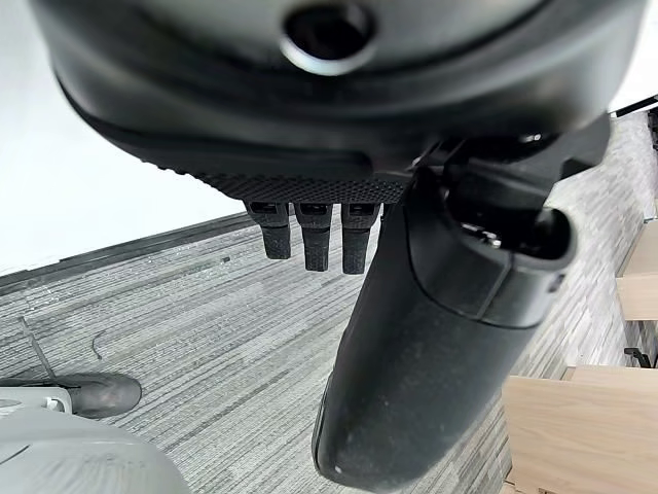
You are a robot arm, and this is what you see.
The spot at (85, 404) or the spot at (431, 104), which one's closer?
Should be the spot at (431, 104).
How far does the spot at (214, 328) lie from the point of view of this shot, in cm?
I'd estimate 59.3 centimeters.
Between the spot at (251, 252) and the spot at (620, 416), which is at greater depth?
The spot at (620, 416) lies farther out.
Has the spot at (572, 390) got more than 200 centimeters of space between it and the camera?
no
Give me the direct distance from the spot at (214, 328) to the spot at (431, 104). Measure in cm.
Roughly 62.4 centimeters.
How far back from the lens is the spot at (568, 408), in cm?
The depth is 99.7 centimeters.
